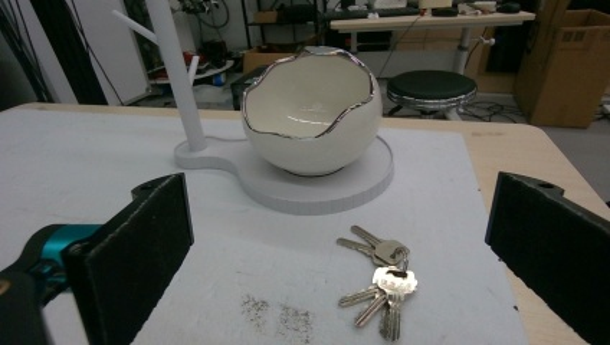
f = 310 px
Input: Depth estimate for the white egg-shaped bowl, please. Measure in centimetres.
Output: 34.5 centimetres
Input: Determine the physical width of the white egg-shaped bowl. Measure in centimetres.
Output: 12.6 centimetres
